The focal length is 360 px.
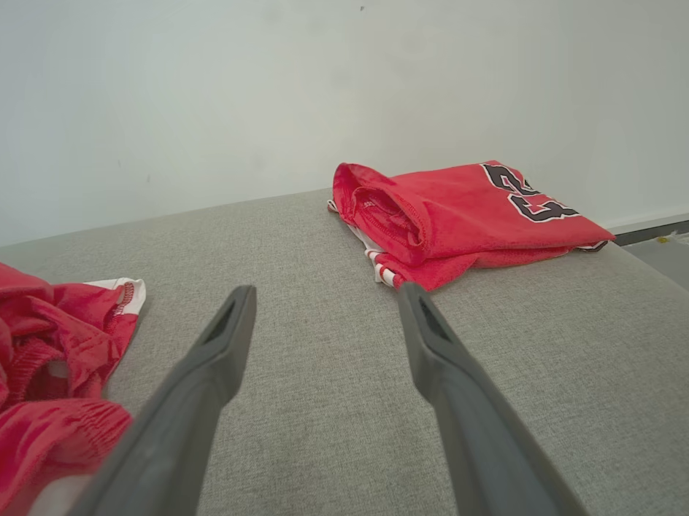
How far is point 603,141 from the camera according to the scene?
71.9 centimetres

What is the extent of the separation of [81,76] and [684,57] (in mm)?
1028

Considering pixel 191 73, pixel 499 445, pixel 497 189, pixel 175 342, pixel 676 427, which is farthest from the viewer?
pixel 191 73

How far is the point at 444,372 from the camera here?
0.08m

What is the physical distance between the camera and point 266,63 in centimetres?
55.3

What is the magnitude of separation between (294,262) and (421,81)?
1.492 ft

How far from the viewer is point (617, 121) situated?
702 millimetres

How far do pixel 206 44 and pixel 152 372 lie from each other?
0.50 metres

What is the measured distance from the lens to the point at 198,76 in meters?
0.54

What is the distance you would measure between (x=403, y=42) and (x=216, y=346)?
621 mm

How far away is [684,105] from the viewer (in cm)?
71.1

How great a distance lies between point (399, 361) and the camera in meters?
0.21

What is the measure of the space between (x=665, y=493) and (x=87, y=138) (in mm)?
732

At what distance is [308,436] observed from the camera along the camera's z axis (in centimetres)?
17.7

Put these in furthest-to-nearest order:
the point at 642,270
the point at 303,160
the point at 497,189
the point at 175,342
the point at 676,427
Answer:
1. the point at 303,160
2. the point at 497,189
3. the point at 642,270
4. the point at 175,342
5. the point at 676,427

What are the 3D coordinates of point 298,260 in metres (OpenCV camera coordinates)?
(-0.039, 0.002, 0.306)

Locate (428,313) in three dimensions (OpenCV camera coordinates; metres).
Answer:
(0.023, 0.015, 0.098)

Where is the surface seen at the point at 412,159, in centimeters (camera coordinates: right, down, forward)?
(12.4, -17.9, 66.7)

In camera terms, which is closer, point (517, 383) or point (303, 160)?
point (517, 383)

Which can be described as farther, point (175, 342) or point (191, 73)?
point (191, 73)

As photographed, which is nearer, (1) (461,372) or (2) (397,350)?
(1) (461,372)

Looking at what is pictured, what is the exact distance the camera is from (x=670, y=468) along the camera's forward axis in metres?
0.15

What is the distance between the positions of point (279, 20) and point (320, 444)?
573 mm
